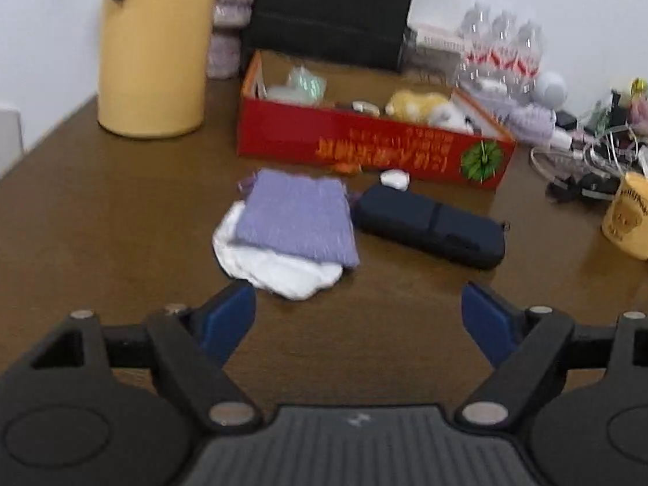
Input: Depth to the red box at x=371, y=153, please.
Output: About 0.478 m.
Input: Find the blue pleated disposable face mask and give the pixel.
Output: Not visible.
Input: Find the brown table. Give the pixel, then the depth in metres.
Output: x=70, y=208, 0.311 m
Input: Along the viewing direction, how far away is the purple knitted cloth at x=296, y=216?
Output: About 0.361 m.
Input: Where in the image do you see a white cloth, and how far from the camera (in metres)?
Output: x=273, y=269, 0.298 m
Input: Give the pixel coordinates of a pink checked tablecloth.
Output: Not visible.
